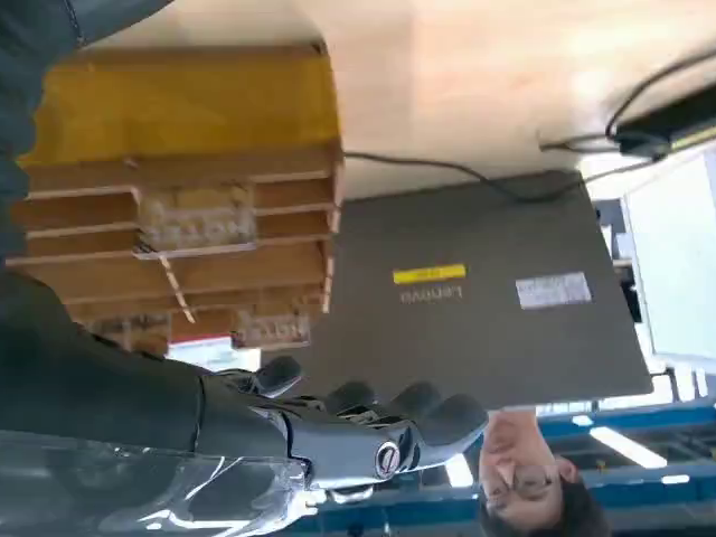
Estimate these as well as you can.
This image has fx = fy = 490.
Point (237, 123) appears at a camera distance of 23.8cm.
Relative to the camera, point (314, 141) sits at a depth of 24.5cm.
By my estimate, point (206, 323) is 35.9cm from the camera.
Looking through the camera, point (238, 147) is about 23.8cm away.
Point (237, 123) and point (314, 141) are 3.9cm apart.
From point (238, 147) to point (252, 124) it is 1.3cm.
